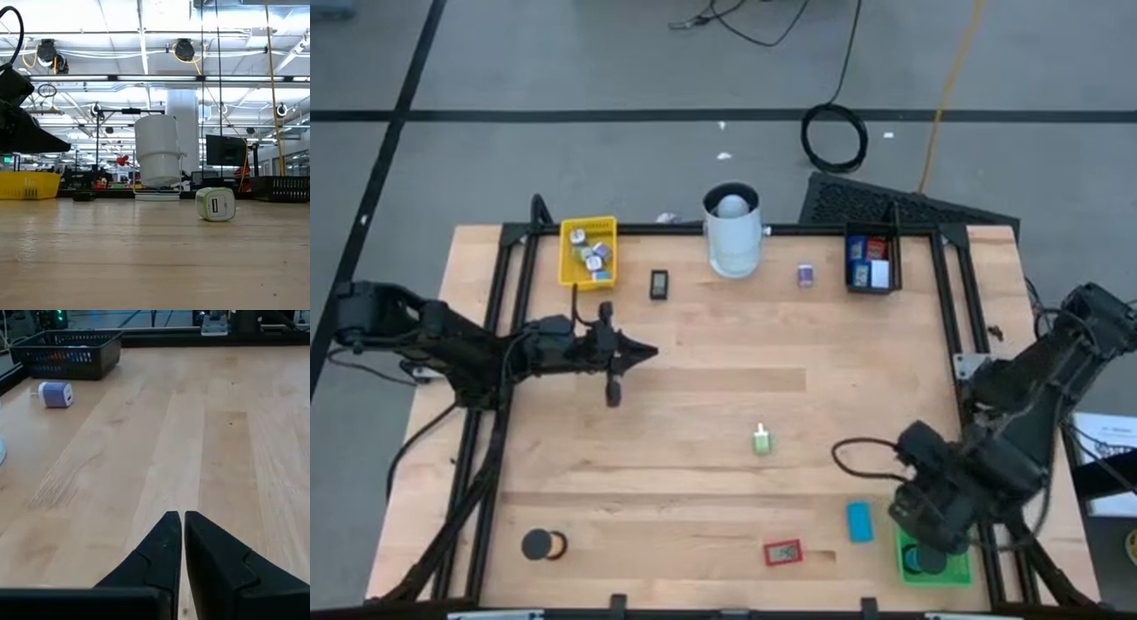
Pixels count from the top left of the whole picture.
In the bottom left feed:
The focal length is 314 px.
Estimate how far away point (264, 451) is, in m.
0.29
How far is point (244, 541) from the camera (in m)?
0.21
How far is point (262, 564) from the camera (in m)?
0.07
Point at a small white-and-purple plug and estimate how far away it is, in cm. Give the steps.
Pixel: (56, 394)
Endpoints: (37, 394), (72, 394)
Span in the image = 72 - 37 = 35 px
Real span: about 4.4 cm
Depth = focal length * real span / span in the image = 314 * 4.4 / 35 = 39.5 cm
